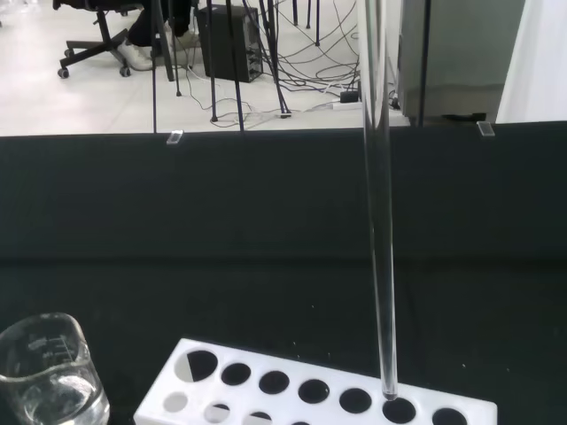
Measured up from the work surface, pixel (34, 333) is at 0.081 m.
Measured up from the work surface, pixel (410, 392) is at 0.091 m.
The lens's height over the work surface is 0.402 m.
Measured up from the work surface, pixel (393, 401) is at 0.088 m.
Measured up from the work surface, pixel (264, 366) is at 0.089 m.
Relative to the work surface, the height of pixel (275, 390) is 0.077 m.
